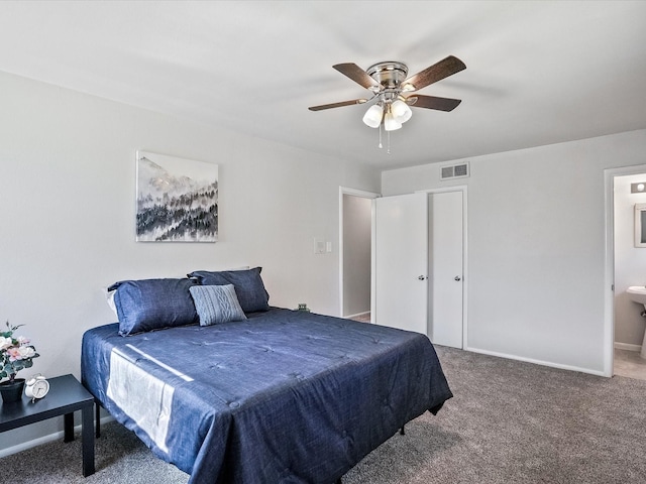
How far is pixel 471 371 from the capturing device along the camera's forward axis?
3.74 m

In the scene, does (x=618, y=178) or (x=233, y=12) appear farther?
(x=618, y=178)

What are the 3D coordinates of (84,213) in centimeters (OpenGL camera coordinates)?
(-167, 20, -262)

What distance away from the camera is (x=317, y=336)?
7.80 feet

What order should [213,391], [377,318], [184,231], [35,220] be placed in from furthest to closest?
[377,318] > [184,231] > [35,220] > [213,391]

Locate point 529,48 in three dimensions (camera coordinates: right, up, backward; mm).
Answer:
(1112, 1041, -2020)

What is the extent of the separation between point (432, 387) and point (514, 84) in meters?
2.05

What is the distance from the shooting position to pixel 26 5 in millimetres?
1673

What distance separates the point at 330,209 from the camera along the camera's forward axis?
4512 mm

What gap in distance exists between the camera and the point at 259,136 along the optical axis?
3.69 meters

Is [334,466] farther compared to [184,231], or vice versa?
[184,231]

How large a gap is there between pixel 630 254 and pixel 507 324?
1895mm

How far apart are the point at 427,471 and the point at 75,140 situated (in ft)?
10.1

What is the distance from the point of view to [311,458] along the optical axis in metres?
1.61

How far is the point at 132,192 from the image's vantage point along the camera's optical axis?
9.41 ft

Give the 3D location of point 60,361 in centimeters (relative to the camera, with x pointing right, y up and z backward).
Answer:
(-175, -80, -250)

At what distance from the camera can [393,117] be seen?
2340mm

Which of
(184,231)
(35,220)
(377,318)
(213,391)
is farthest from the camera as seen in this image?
(377,318)

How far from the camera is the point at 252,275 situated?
128 inches

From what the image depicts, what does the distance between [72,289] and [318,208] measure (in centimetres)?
256

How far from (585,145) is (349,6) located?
10.6 feet

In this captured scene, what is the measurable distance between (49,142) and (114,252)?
2.73 feet

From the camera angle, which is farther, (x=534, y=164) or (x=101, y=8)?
(x=534, y=164)
